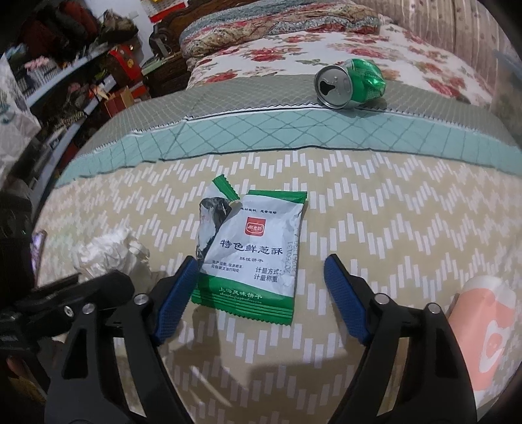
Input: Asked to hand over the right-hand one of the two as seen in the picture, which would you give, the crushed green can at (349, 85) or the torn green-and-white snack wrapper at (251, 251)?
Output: the crushed green can
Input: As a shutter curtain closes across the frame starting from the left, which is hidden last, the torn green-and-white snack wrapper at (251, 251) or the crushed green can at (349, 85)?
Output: the crushed green can
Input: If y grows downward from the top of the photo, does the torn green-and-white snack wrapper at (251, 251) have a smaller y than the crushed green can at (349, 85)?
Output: no
